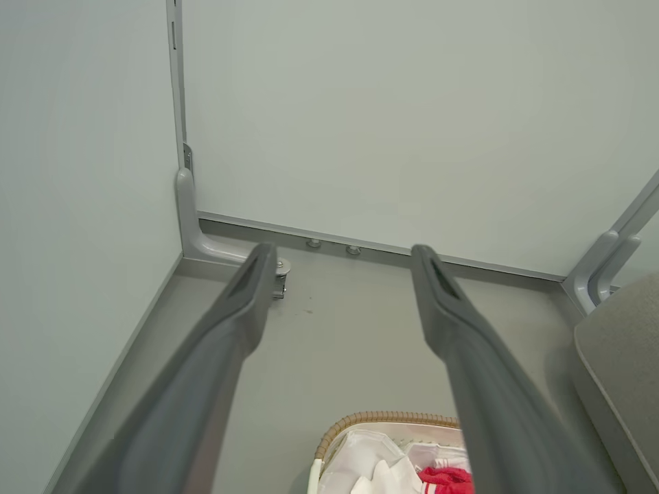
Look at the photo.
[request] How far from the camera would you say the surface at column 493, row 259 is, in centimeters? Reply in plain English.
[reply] In this image, the depth of the surface at column 493, row 259 is roughly 81.2 cm.
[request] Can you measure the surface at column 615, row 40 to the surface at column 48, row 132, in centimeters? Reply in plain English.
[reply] The vector from the surface at column 615, row 40 to the surface at column 48, row 132 has a length of 77.3 cm.
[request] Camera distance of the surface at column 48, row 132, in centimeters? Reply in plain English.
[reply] The estimated depth of the surface at column 48, row 132 from the camera is 26.3 cm.
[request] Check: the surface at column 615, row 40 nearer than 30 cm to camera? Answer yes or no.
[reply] No.
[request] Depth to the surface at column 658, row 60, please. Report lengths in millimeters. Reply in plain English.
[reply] In this image, the depth of the surface at column 658, row 60 is roughly 519 mm.
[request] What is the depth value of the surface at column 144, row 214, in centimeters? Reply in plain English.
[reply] The depth of the surface at column 144, row 214 is 45.9 cm.
